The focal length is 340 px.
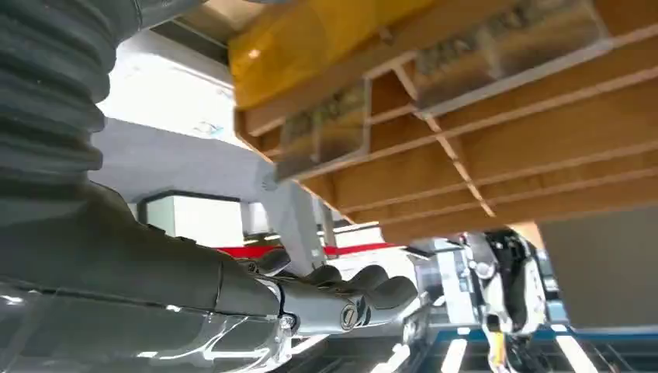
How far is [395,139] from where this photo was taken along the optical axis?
7.64 inches

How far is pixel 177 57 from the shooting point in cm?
18.5

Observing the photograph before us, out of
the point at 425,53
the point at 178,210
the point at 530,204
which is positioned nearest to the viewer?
the point at 425,53

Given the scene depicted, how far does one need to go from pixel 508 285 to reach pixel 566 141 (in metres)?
1.896

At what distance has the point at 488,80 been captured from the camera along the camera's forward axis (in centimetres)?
11.2

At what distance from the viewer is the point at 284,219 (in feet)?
4.960

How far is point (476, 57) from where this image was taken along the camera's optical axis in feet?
0.388

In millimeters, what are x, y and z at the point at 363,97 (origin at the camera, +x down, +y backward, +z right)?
(-41, -149, 15)

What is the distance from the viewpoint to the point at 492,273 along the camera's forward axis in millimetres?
1743

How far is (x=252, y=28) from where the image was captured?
20.0 centimetres

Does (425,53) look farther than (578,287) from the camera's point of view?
No

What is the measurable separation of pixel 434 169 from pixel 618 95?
0.345 ft

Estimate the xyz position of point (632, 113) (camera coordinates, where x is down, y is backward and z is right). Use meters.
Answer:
(-0.040, -0.175, 0.160)

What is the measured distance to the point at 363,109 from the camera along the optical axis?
0.480 feet

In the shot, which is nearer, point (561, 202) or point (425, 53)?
point (425, 53)

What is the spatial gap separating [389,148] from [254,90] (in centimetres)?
8.6

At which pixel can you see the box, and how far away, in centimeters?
(497,155), 20.6 centimeters

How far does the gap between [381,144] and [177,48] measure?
0.127 metres
